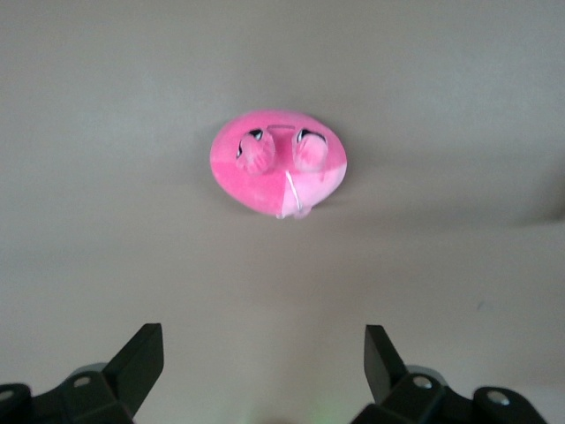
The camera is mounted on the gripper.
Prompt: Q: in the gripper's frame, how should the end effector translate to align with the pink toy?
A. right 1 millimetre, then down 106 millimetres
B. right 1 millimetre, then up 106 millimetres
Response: B

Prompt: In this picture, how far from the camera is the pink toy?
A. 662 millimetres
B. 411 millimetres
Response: B

